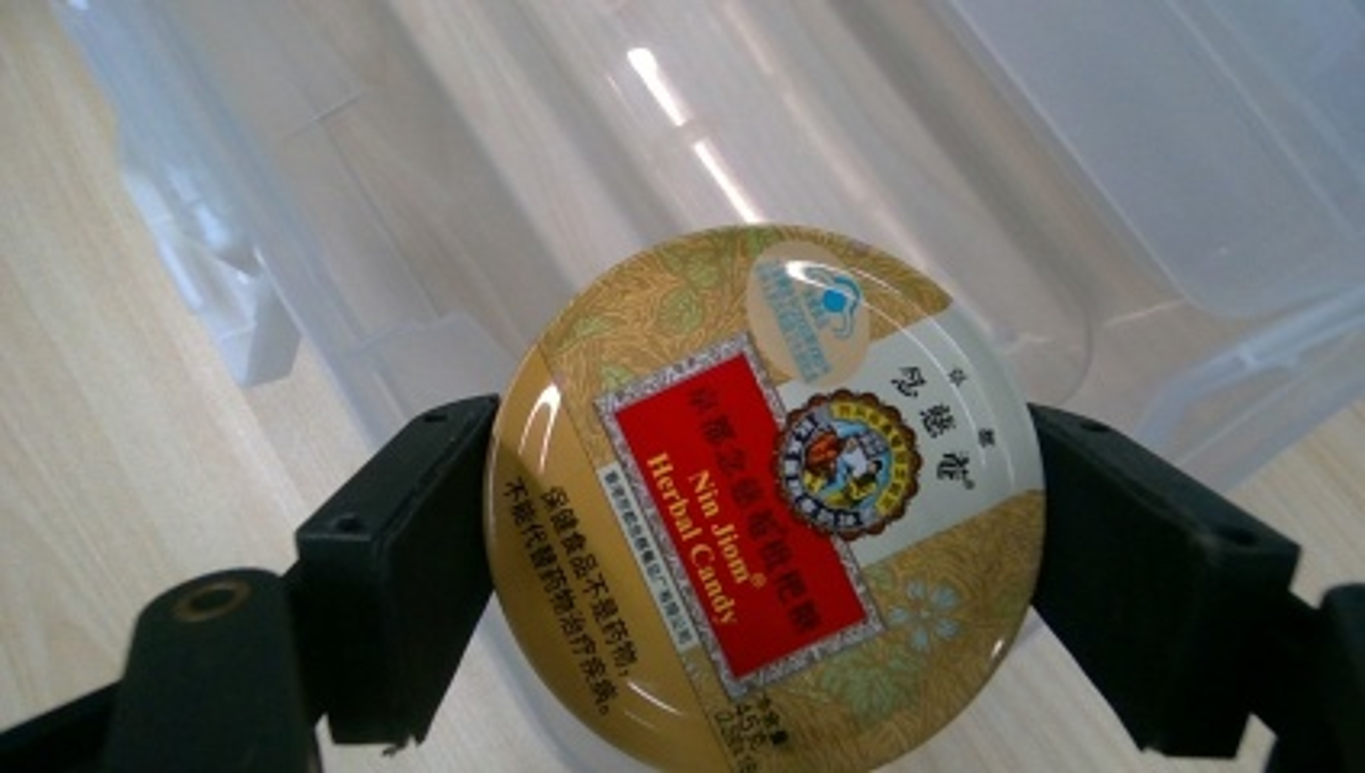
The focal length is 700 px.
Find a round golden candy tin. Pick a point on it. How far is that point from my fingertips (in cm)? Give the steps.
Where the fingertips would meet: at (736, 426), depth ≈ 11.2 cm
Round golden candy tin: at (764, 475), depth ≈ 7.4 cm
Ahead = object depth − fingertip depth = 7.4 − 11.2 = -3.8 cm
Right of the fingertips ≈ 0.0 cm
Down from the fingertips ≈ 0.3 cm
Straight-line distance = √(ahead² + right² + down²) = √((-3.8)² + 0.0² + 0.3²) = 3.8 cm
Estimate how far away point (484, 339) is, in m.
0.223
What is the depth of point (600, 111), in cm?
23.7
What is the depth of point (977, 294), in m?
0.230
